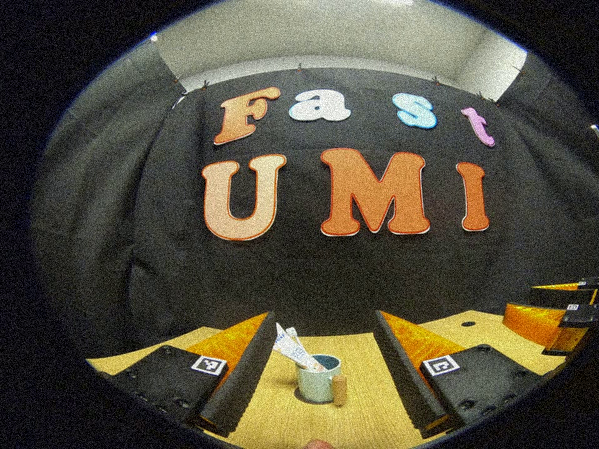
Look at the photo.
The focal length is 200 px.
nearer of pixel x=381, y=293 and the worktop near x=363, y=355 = the worktop near x=363, y=355
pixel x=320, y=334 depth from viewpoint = 59.1 centimeters
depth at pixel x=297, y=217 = 60.7 centimeters
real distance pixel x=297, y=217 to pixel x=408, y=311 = 53.1 centimeters
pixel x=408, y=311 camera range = 55.3 centimeters
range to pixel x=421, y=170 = 56.9 centimeters
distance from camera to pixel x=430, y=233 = 55.5 centimeters
